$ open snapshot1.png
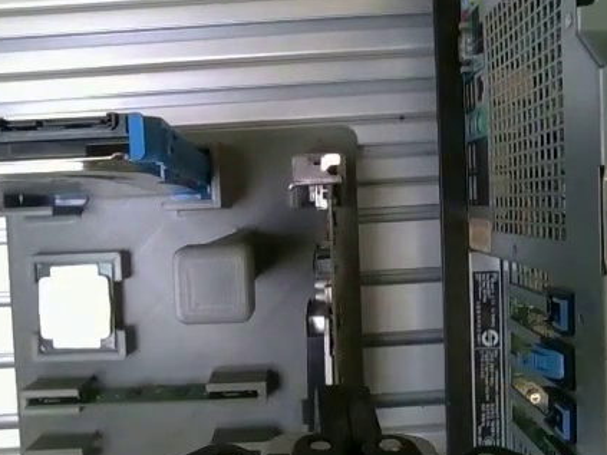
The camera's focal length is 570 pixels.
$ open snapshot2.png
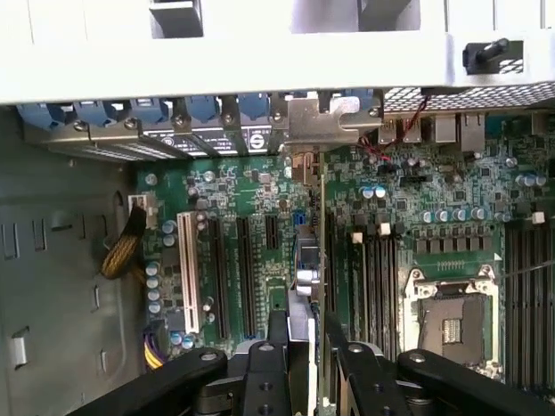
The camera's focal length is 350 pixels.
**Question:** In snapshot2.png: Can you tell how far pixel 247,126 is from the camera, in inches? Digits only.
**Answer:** 5.8

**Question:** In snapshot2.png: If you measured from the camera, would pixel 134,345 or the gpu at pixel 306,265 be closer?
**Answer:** gpu at pixel 306,265

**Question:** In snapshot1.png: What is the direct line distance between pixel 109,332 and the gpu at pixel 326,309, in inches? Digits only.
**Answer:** 5.6

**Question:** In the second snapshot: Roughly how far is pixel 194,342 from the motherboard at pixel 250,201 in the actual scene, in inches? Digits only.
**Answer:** 4.4

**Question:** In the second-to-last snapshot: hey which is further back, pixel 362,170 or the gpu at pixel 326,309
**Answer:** pixel 362,170

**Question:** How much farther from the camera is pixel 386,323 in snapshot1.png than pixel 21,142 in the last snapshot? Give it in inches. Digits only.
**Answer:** 8.3

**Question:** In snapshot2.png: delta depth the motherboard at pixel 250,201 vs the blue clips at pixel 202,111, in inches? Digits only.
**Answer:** 4.8

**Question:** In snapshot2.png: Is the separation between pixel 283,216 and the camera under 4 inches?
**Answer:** no

